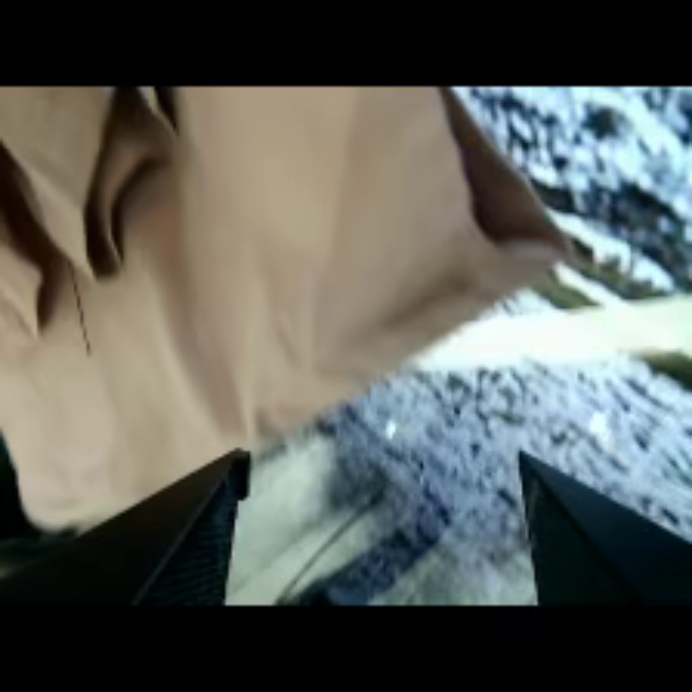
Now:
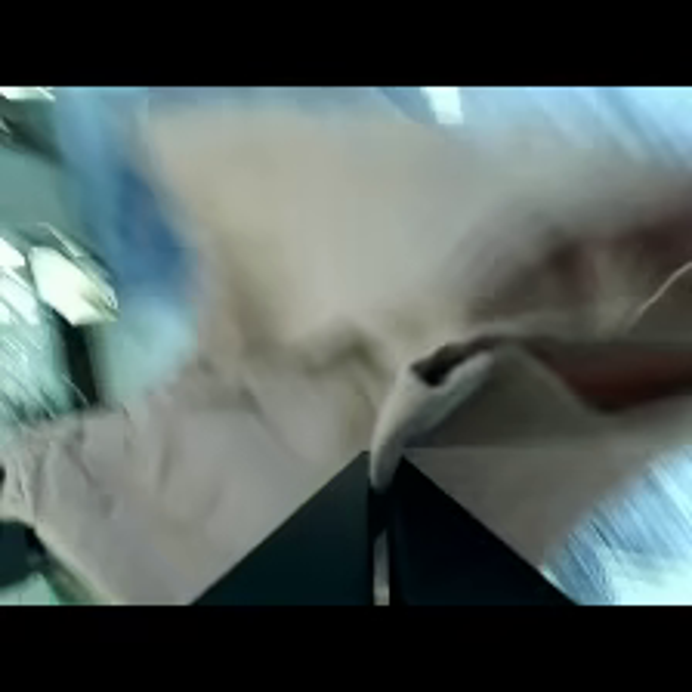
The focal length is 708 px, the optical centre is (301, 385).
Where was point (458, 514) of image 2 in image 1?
on the gripper
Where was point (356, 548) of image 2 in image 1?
on the gripper
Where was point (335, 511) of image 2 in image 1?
on the gripper
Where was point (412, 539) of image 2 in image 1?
on the gripper
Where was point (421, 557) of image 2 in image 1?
on the gripper
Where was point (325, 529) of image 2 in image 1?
on the gripper
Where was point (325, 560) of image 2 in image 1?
on the gripper
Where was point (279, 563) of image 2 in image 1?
on the gripper
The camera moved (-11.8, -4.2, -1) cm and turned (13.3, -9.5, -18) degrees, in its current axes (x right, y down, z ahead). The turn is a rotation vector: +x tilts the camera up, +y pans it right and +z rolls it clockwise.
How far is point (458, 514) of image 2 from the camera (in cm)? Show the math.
In image 1: it moves with the camera, so can't triangulate
Depth ≈ 12.8 cm
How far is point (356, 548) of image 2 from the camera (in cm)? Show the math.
In image 1: it moves with the camera, so can't triangulate
Depth ≈ 11.6 cm
